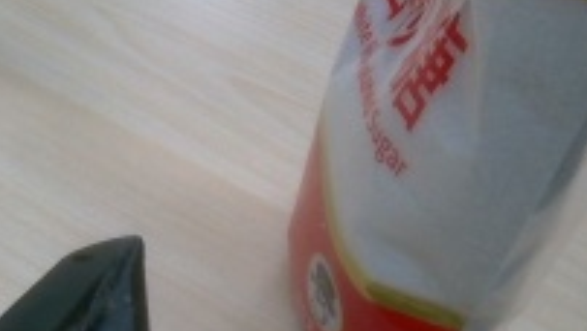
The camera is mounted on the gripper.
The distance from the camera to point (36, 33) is 307 mm.
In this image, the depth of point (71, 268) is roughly 86 mm.
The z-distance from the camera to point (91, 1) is 340 mm.
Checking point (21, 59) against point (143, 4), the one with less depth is point (21, 59).
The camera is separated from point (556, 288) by 237 mm.
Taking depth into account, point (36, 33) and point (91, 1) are 43 mm apart.
